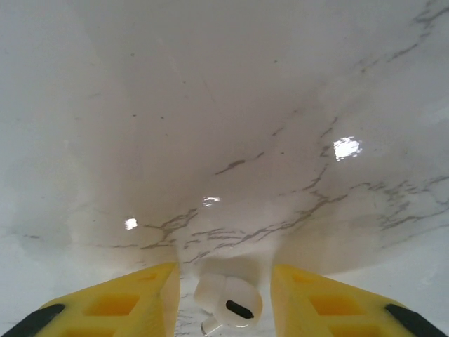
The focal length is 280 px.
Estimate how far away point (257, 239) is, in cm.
8.6
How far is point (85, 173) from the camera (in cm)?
7.5
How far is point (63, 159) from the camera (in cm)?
7.4
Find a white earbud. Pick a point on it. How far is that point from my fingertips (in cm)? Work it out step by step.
Where the fingertips would meet: at (228, 272), depth ≈ 9.4 cm
White earbud: at (233, 301), depth ≈ 8.6 cm
Forward = object depth − fingertip depth = 8.6 − 9.4 = -0.8 cm
Right of the fingertips ≈ 0.1 cm
Down from the fingertips ≈ 0.6 cm
Straight-line distance = √(forward² + right² + down²) = √((-0.8)² + 0.1² + 0.6²) = 1.0 cm
